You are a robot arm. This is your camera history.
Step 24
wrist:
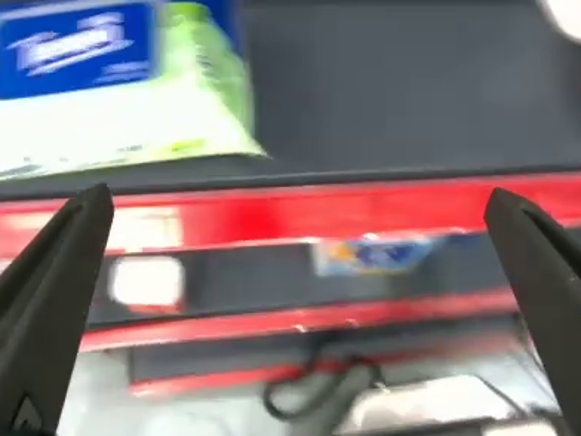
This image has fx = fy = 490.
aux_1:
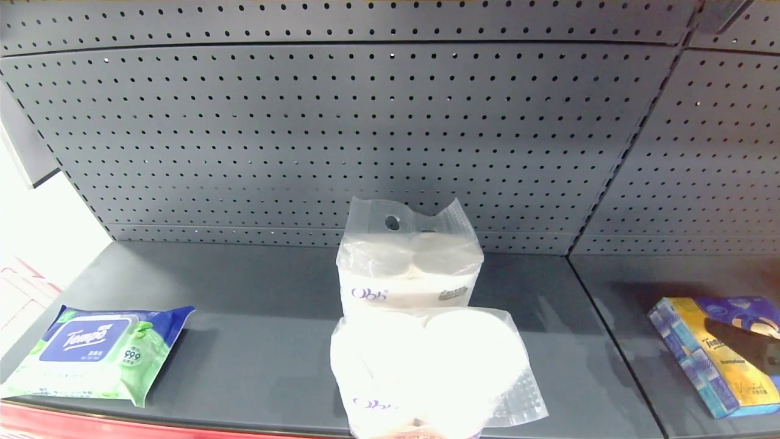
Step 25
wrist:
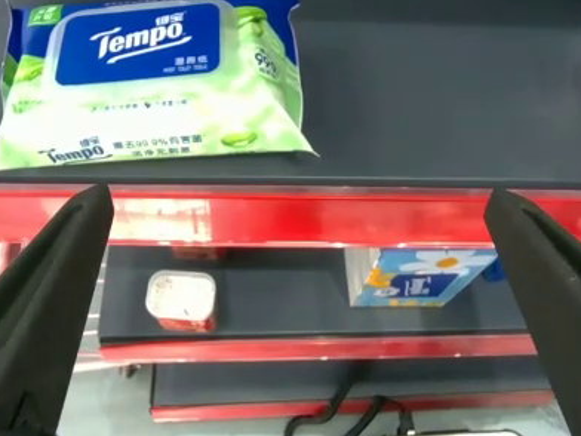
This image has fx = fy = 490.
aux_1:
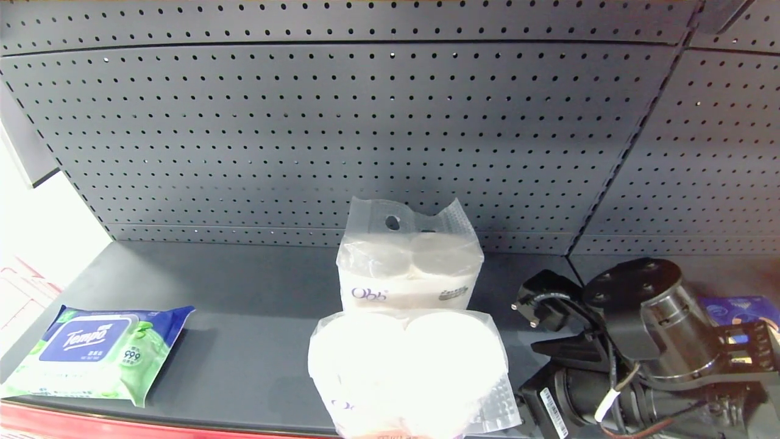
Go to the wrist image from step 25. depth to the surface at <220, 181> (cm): 30.8
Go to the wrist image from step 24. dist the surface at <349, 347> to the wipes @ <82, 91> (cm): 108.5
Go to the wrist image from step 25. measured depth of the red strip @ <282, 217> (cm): 32.4
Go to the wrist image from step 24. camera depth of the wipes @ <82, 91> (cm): 26.1
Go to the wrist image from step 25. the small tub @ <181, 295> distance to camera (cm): 66.0
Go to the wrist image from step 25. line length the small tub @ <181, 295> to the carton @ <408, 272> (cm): 30.3
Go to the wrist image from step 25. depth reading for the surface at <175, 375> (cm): 113.7
